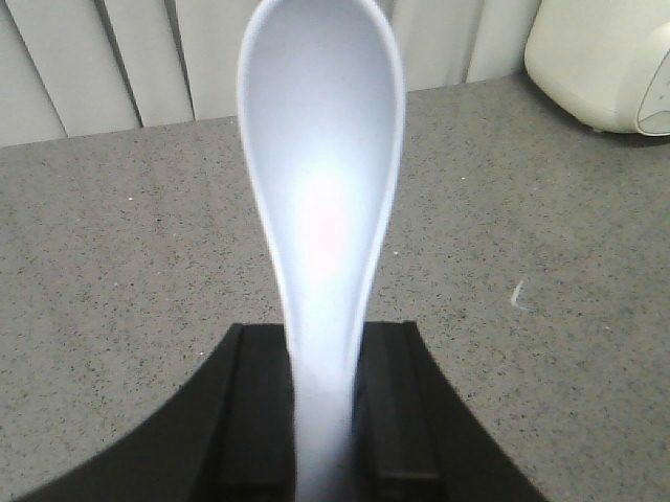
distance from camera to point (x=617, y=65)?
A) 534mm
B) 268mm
A
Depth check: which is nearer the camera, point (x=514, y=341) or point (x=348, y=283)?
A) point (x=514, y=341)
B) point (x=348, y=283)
B
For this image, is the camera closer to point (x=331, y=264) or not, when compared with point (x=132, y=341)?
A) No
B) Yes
B
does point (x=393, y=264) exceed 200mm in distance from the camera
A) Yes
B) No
A
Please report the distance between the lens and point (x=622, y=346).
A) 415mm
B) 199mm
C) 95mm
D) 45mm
A
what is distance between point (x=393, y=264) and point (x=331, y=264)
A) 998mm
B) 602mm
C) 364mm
C
